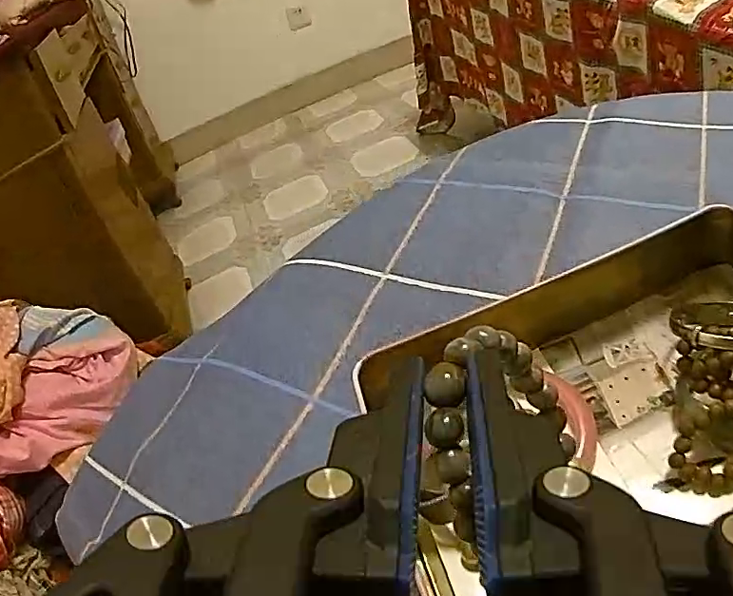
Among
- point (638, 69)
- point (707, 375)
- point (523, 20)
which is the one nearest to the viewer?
point (707, 375)

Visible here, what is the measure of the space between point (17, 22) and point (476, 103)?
115.9 centimetres

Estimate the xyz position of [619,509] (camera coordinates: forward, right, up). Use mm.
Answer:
(66, 31, -28)

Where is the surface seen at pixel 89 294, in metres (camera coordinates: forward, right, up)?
(1.116, -0.573, -0.008)

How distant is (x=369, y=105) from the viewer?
2078 mm

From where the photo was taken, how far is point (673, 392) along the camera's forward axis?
0.237 metres

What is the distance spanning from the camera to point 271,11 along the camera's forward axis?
2002mm

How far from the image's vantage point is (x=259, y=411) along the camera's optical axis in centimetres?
30.5

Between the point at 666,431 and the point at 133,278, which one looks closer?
the point at 666,431

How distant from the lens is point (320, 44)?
2143 mm

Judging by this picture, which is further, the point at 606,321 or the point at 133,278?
the point at 133,278

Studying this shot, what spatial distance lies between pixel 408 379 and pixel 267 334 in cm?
25.0

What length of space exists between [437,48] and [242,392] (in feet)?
4.344

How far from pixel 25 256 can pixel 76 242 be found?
11.8 centimetres

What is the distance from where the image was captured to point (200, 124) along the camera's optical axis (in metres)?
2.173

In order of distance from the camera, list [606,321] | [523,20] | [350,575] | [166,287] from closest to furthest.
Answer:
1. [350,575]
2. [606,321]
3. [523,20]
4. [166,287]

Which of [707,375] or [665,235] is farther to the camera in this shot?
[665,235]

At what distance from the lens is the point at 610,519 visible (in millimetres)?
64

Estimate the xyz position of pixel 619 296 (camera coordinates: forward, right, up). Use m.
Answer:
(0.273, 0.125, -0.001)

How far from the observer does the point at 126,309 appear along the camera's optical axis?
116.7 centimetres

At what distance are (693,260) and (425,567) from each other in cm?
20.1

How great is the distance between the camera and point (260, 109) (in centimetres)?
220.3

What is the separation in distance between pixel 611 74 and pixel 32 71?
0.971 metres
